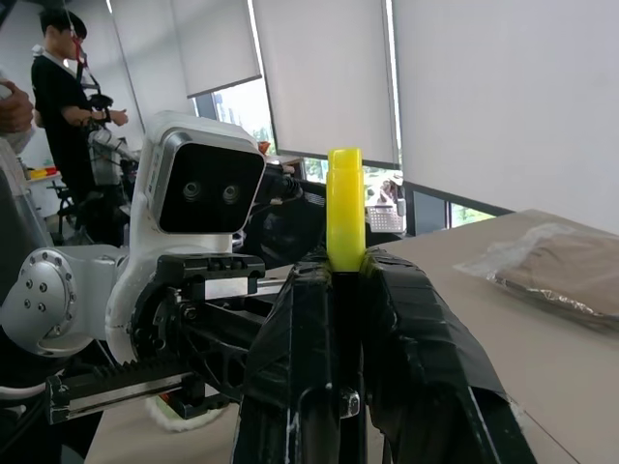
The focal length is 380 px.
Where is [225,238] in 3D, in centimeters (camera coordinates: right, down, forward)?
(-3.5, 0.3, 17.2)

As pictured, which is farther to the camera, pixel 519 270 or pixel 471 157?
pixel 471 157

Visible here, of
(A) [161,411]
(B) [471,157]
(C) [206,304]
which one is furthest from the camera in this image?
(B) [471,157]

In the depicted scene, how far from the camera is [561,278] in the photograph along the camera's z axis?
434 millimetres

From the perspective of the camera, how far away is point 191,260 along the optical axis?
0.469 feet

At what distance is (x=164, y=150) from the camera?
139 millimetres

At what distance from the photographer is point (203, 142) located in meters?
0.14

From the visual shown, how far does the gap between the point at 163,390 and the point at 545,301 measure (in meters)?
0.45

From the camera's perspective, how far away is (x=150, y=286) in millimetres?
147

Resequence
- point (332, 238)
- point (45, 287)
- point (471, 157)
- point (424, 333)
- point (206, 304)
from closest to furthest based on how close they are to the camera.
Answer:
point (424, 333) < point (332, 238) < point (206, 304) < point (45, 287) < point (471, 157)

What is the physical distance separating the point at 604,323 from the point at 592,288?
41mm

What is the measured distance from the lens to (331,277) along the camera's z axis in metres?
0.08

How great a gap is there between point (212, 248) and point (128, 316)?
44mm

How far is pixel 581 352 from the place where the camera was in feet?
1.19

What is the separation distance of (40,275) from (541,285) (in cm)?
47.8

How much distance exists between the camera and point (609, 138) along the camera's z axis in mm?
694

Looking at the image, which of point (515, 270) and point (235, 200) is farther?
point (515, 270)

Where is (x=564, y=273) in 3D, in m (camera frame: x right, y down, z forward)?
(0.305, 0.048, 0.442)

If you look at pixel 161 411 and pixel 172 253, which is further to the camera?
pixel 161 411

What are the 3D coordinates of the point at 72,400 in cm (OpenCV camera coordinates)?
(-6.8, 5.0, 11.1)

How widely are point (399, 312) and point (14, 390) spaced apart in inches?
12.11

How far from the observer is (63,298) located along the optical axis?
211mm

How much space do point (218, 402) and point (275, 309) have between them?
0.09m
